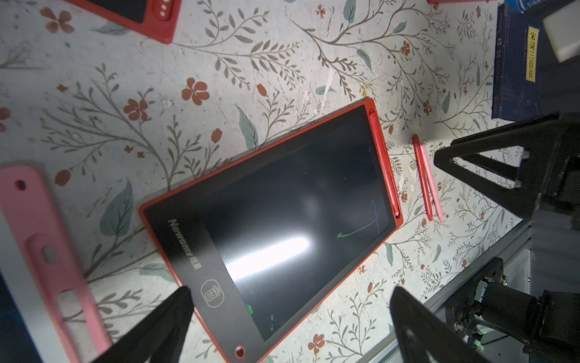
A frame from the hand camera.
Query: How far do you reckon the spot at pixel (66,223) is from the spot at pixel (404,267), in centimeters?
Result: approx. 31.3 cm
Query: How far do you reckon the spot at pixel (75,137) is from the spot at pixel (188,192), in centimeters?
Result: approx. 6.1 cm
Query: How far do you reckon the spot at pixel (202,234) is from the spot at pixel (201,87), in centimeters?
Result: approx. 9.3 cm
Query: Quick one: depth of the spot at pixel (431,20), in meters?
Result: approx. 0.260 m
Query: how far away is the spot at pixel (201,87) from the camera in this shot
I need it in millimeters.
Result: approx. 137 mm
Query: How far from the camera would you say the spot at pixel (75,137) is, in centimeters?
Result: approx. 10.8 cm
